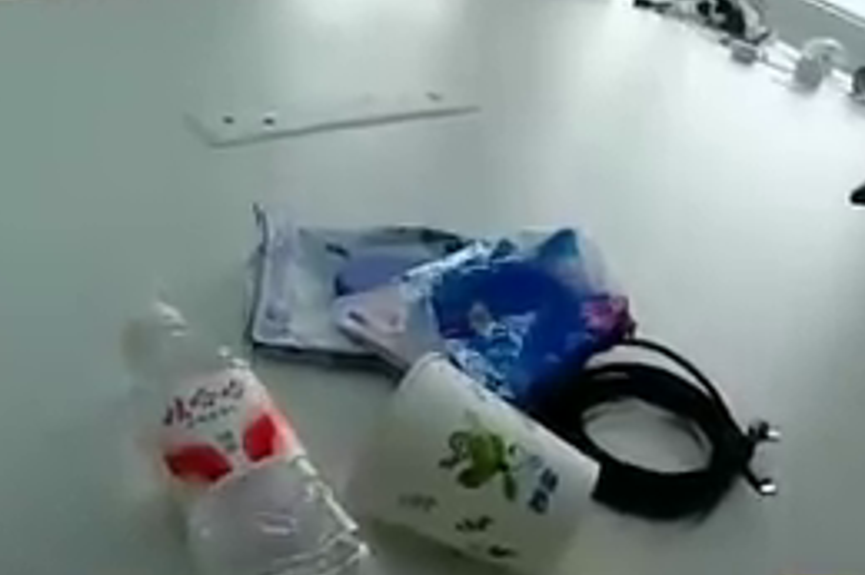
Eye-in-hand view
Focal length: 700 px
### Work out how long the white paper cup is. (in centimeters)
8.1 cm.

### Verify: width of the white paper cup > 4.3 cm? True or false?
True.

### Find the depth of the bottle. (in centimeters)
21.2 cm.

